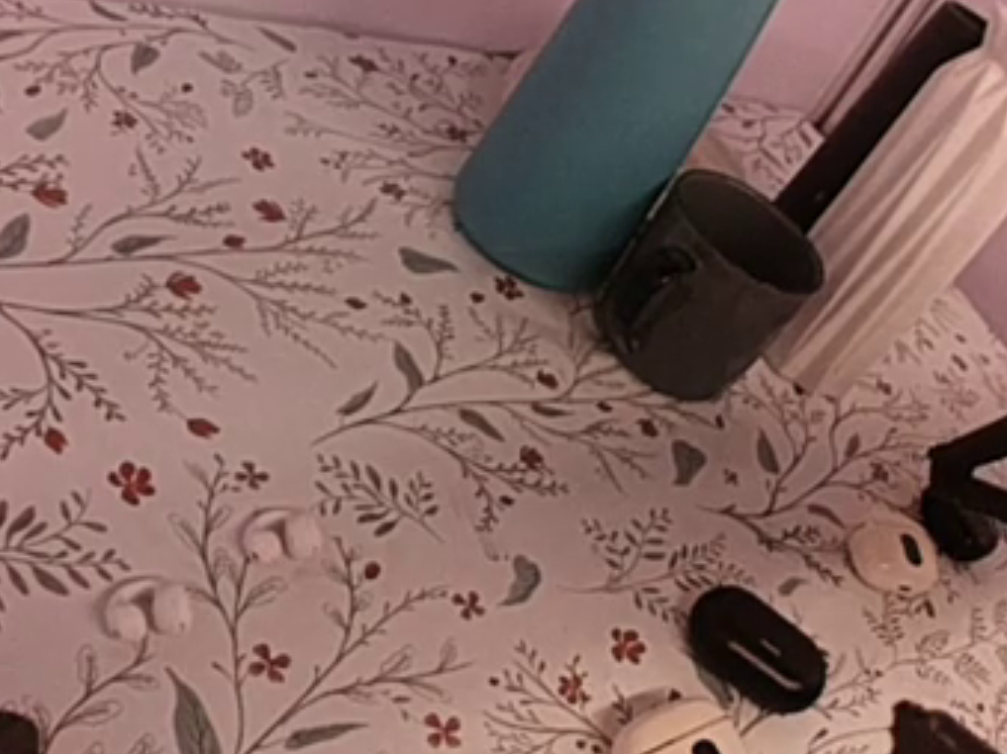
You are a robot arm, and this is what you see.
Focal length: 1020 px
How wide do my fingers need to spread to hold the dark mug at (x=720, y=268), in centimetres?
Best guess: 8.3 cm.
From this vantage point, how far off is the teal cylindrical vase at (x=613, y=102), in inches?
About 18.0 in from the camera.
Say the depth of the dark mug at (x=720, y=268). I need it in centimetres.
It's roughly 45.2 cm from the lens.
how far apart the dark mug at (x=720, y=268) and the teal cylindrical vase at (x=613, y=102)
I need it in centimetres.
I'd say 9.0 cm.
